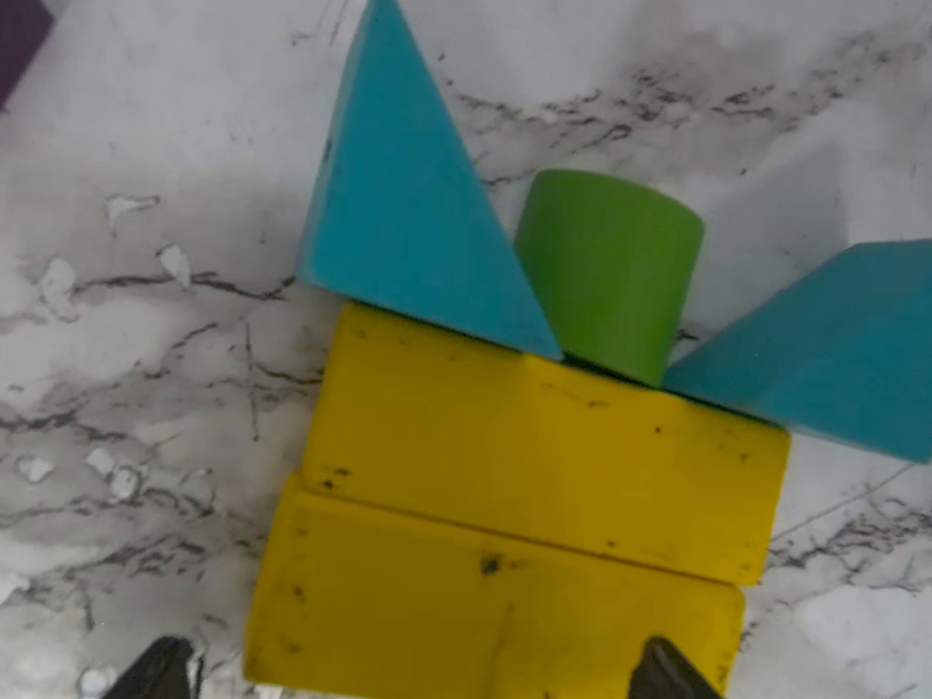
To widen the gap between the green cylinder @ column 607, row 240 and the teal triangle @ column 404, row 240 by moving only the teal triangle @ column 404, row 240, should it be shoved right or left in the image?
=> left
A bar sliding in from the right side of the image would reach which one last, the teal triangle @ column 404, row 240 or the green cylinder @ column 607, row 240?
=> the teal triangle
